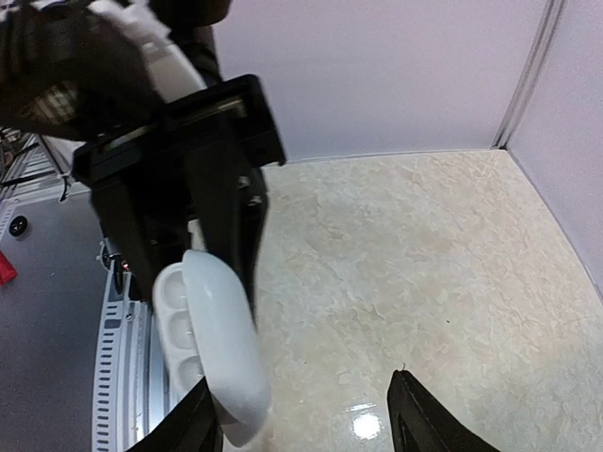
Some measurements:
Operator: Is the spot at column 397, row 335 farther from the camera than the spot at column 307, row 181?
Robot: no
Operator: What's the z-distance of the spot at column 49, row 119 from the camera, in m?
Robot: 0.068m
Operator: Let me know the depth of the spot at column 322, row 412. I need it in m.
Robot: 0.337m
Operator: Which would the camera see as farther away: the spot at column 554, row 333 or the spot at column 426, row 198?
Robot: the spot at column 426, row 198
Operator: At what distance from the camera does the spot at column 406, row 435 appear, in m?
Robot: 0.077m
